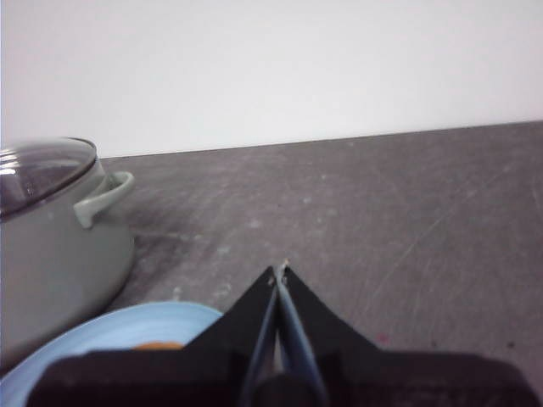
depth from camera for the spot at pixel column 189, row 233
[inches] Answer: About 19.7 in.
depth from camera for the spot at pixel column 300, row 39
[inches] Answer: About 27.0 in.
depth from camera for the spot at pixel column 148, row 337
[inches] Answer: About 13.0 in.
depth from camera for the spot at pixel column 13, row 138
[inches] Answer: About 35.5 in.
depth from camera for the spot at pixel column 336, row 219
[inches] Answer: About 18.7 in.
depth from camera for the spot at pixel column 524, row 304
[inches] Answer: About 12.1 in.
